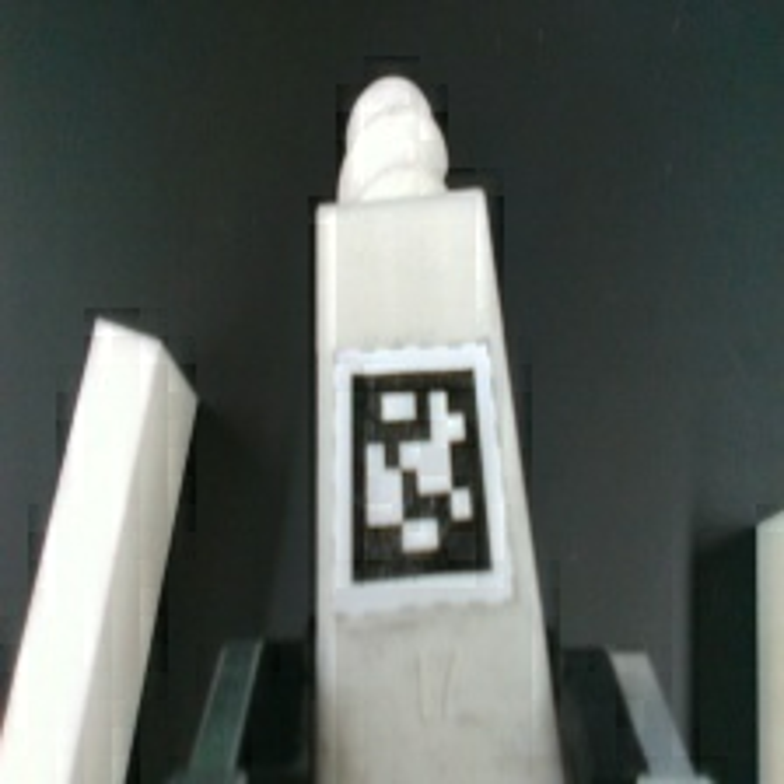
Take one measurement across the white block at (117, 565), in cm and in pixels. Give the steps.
Real size ~ 3.3 cm
Opposite edges: (42, 550), (162, 574)
Size in pixels = sqrt((162 - 42)**2 + (574 - 550)**2) = 122 px
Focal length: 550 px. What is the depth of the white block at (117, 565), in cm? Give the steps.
Depth = focal length * real size / size in pixels = 550 * 3.3 / 122 = 14.9 cm
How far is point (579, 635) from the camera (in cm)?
17.2
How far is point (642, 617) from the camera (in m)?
0.17
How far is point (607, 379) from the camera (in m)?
0.19
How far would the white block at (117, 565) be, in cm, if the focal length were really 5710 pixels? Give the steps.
Depth = focal length * real size / size in pixels = 5710 * 3.3 / 122 = 154.5 cm
